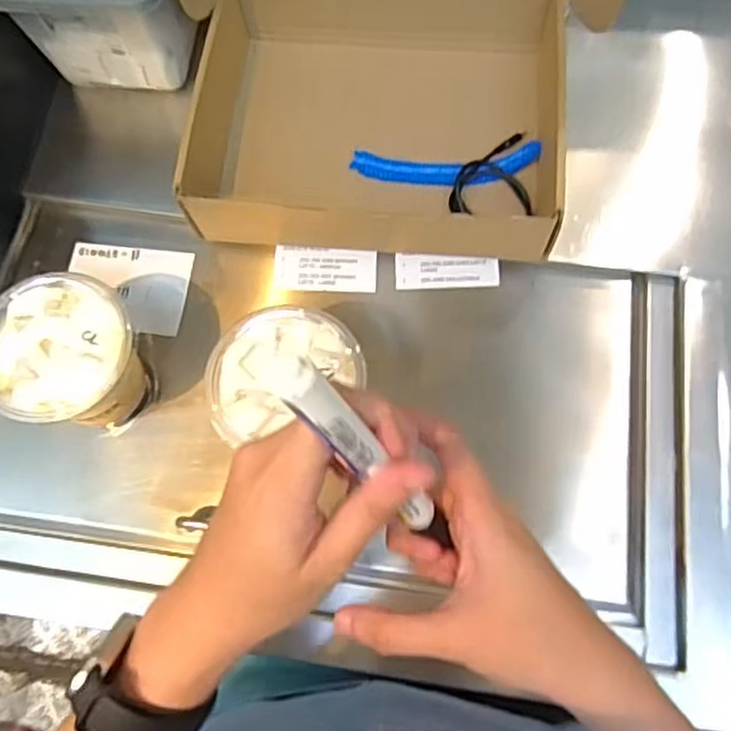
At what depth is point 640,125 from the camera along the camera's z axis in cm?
77.3

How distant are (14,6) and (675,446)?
0.570 m

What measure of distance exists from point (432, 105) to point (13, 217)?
0.366m

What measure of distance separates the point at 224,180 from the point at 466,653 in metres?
0.410

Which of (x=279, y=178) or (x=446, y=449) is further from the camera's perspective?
(x=279, y=178)

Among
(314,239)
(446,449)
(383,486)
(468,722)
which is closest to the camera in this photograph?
(383,486)

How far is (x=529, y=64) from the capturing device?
567mm

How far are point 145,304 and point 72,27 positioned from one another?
0.219 m

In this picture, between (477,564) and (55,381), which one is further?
(55,381)

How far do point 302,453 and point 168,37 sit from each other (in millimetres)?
430

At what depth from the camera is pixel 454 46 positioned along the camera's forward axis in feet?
1.882

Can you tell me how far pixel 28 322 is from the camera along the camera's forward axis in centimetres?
43.2

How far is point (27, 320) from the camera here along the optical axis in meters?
0.433

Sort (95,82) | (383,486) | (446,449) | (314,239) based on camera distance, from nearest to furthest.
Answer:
(383,486) → (446,449) → (314,239) → (95,82)

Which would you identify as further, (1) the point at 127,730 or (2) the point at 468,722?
(2) the point at 468,722

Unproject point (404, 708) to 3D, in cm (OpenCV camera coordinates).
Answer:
(2.1, 17.5, 36.6)

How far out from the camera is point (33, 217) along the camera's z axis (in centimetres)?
56.9

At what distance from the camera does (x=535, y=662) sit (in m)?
0.273

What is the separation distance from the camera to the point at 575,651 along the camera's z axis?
275 millimetres

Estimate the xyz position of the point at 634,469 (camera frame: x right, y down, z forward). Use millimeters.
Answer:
(189, 72, 484)

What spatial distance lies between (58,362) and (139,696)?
229 mm

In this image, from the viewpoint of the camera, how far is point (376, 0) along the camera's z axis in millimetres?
537

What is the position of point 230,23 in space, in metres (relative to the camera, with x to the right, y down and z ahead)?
(-0.107, -0.272, 0.536)
